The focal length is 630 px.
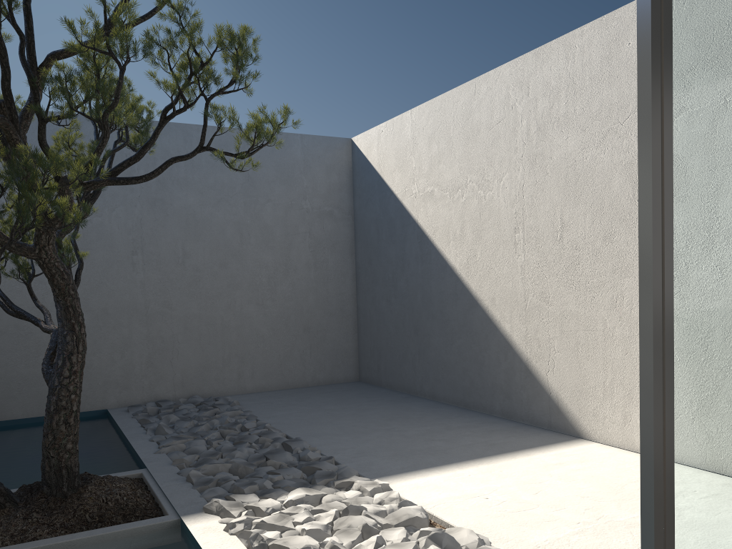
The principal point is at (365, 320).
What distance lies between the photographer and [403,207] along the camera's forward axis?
6.22m

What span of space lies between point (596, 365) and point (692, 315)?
3501 mm

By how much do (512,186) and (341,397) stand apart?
264cm

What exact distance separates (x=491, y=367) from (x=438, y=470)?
1.64 m

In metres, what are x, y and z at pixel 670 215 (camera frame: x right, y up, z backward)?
(0.40, 0.14, -0.84)

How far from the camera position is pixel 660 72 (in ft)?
2.69

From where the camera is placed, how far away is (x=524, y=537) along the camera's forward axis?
8.89 feet

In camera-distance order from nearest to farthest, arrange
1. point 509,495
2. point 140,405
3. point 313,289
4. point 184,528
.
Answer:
point 184,528 → point 509,495 → point 140,405 → point 313,289

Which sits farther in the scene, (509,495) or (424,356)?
(424,356)

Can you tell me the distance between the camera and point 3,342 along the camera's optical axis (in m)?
5.59

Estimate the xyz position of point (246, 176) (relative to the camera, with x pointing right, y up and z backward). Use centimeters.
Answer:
(-124, 150, -657)

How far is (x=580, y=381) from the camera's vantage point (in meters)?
4.33

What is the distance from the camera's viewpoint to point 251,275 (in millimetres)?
6629

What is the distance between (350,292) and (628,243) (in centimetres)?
373

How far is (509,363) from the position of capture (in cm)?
497

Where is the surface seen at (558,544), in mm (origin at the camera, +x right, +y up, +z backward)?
(799, -929, -2624)

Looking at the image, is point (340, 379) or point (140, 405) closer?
point (140, 405)

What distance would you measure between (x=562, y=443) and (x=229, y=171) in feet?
13.9

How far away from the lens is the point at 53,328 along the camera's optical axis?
3326 millimetres

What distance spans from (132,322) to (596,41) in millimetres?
4619

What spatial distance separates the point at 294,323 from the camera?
22.6 feet

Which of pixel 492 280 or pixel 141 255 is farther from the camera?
pixel 141 255

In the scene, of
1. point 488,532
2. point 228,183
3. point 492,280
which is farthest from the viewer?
point 228,183
